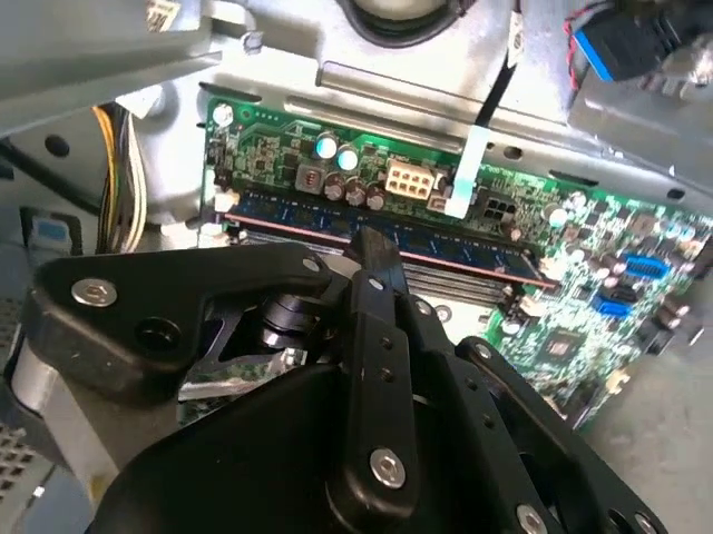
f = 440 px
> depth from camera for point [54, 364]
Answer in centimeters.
6.5 cm
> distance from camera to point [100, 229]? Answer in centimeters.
19.6 cm
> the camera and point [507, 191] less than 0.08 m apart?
No
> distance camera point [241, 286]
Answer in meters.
0.091 m
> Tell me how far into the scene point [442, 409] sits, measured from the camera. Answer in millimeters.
87 mm
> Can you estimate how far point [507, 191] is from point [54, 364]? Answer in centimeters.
17.9 cm
